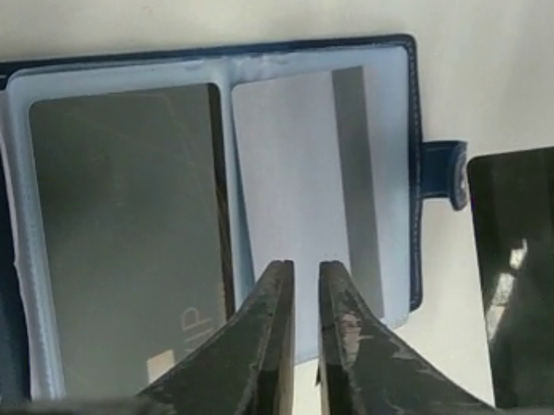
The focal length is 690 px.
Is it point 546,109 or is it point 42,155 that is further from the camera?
point 546,109

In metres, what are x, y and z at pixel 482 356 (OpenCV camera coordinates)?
(0.092, 0.067, 0.305)

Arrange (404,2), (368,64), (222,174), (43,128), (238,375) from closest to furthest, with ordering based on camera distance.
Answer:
(238,375)
(43,128)
(222,174)
(368,64)
(404,2)

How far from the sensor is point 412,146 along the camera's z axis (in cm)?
24.1

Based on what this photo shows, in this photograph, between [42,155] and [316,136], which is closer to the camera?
[42,155]

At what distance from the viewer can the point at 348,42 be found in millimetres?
220

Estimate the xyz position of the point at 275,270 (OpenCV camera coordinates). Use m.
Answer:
(0.000, 0.012, 0.137)

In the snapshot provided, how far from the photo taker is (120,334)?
0.177m

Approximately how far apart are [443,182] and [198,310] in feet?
0.331

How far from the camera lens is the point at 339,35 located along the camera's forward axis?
223mm

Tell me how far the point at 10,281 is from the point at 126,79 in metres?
0.054

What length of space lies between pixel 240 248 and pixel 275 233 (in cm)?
1.3

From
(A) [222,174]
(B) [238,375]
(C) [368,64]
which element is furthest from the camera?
(C) [368,64]

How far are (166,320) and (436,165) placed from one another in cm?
11.3

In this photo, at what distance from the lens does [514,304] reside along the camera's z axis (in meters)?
0.166

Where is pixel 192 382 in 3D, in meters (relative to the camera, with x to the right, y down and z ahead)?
(-0.010, 0.021, 0.084)

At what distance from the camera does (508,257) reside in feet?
0.532

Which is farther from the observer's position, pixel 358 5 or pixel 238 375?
pixel 358 5

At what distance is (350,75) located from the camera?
213 mm

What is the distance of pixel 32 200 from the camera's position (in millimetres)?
156

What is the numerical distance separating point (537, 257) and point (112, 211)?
103 mm

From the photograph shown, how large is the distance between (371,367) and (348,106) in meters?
0.138

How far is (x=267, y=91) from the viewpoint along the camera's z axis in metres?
0.197
